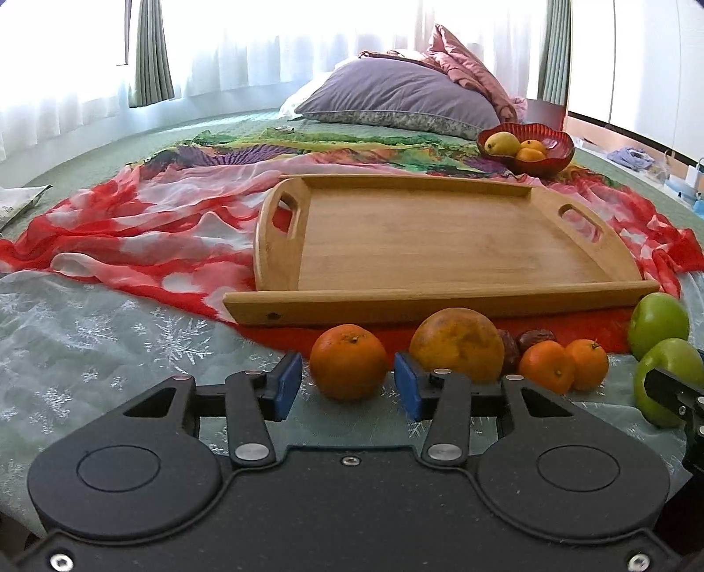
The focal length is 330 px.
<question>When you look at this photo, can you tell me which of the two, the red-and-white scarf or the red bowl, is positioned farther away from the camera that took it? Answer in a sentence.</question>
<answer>In terms of distance to the camera, between the red-and-white scarf and the red bowl the larger belongs to the red bowl.</answer>
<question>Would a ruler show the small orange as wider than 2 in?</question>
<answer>no</answer>
